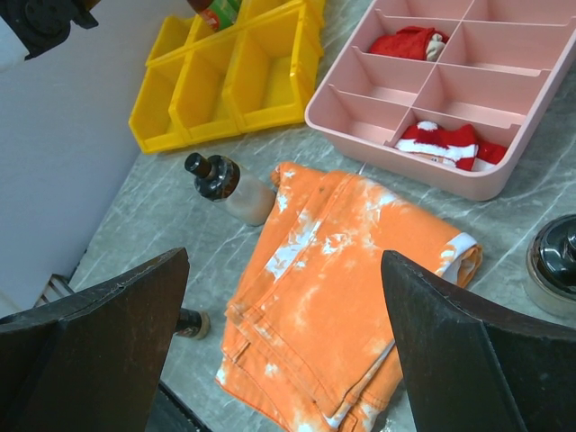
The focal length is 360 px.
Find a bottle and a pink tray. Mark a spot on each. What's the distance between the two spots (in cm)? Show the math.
Bottle: at (222, 182), depth ≈ 43.4 cm
Pink tray: at (508, 54), depth ≈ 39.8 cm
Offset in the image plane ≈ 36.1 cm
Depth offset = 43.4 - 39.8 = 3.6 cm
Straight-line distance = sqrt(offset in the image plane^2 + depth offset^2) = sqrt(36.1^2 + 3.6^2) = 36.3 cm
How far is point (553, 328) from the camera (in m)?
0.070
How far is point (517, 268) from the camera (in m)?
0.341
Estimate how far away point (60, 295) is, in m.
0.700
